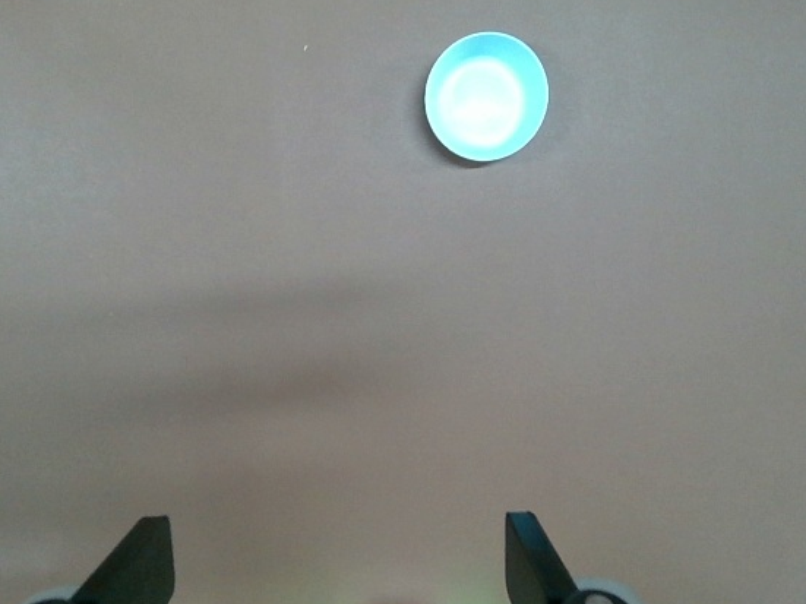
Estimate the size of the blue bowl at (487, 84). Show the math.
True size ≈ 12.3 cm
Edge pixels: (441, 141), (532, 50)
Apparent size = √((532 − 441)² + (141 − 50)²) = 129 px
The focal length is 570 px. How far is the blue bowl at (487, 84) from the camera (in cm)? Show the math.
Depth = focal length × true size ÷ apparent size = 570 × 12.3 ÷ 129 = 54.3 cm
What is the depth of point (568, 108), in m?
0.583
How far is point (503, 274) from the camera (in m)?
0.622
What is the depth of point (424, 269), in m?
0.625
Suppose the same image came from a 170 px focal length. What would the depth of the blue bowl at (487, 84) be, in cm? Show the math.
Depth = focal length × true size ÷ apparent size = 170 × 12.3 ÷ 129 = 16.2 cm
